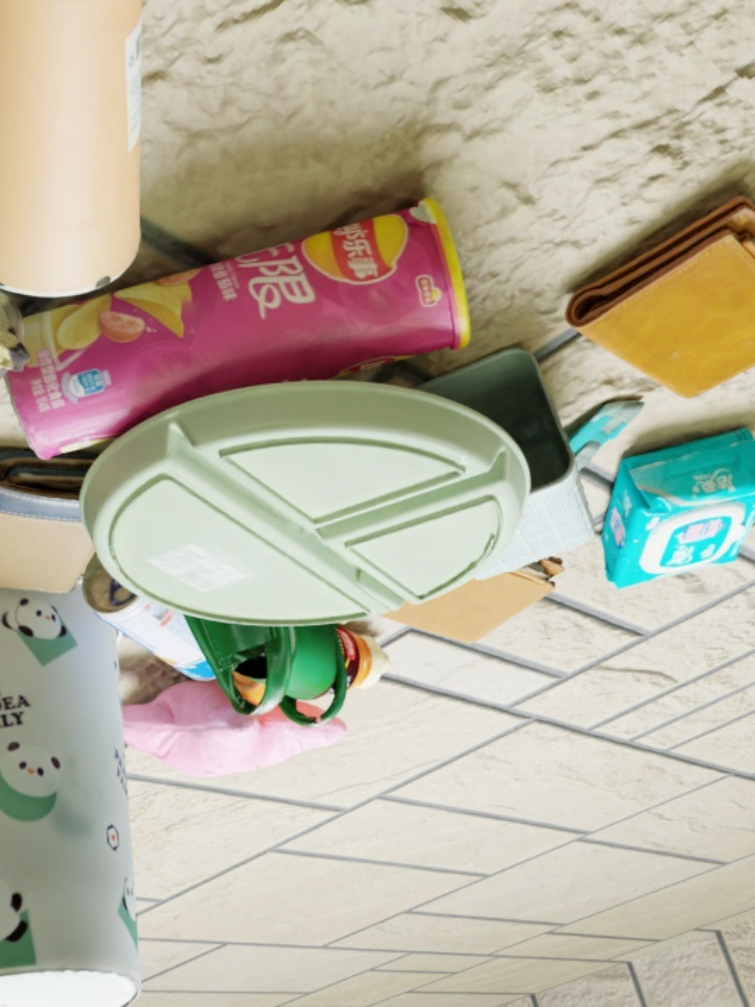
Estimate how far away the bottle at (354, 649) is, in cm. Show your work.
Edges: (234, 678), (387, 656)
Physical span parallel to the image plane ~ 11.5 cm
Span in the image = sqrt((387 - 234)**2 + (678 - 656)**2) = 155 px
Focal length ~ 1280 px
Depth = focal length * physical span / span in the image = 1280 * 11.5 / 155 = 95.0 cm
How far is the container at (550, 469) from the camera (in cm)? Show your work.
Edges: (479, 359), (536, 562)
Physical span parallel to the image plane ~ 12.3 cm
Span in the image = sqrt((536 - 479)**2 + (562 - 359)**2) = 211 px
Depth = focal length * physical span / span in the image = 1280 * 12.3 / 211 = 74.6 cm
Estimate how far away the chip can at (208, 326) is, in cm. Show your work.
Edges: (11, 400), (460, 267)
Physical span parallel to the image plane ~ 22.1 cm
Span in the image = sqrt((460 - 11)**2 + (400 - 267)**2) = 468 px
Depth = focal length * physical span / span in the image = 1280 * 22.1 / 468 = 60.4 cm
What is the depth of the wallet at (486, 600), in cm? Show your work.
Edges: (393, 621), (560, 558)
Physical span parallel to the image plane ~ 12.7 cm
Span in the image = sqrt((560 - 393)**2 + (621 - 558)**2) = 178 px
Depth = focal length * physical span / span in the image = 1280 * 12.7 / 178 = 91.3 cm
